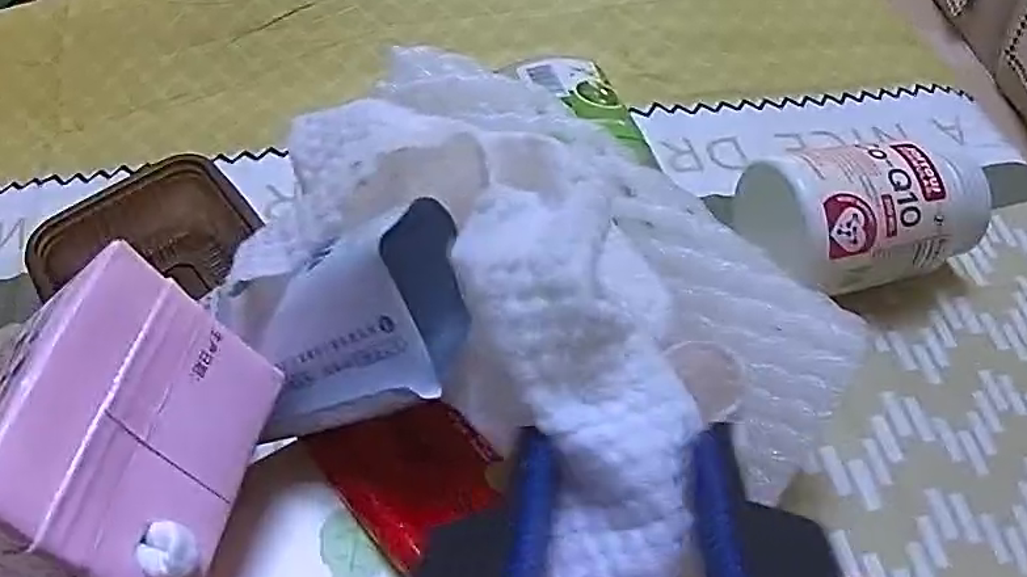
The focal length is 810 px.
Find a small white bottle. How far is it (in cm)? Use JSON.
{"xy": [855, 217], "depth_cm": 22.7}
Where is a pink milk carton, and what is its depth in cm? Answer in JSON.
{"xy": [76, 483], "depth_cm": 8.6}
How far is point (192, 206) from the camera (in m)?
0.23
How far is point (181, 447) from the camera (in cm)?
10.1
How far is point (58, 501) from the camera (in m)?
0.08
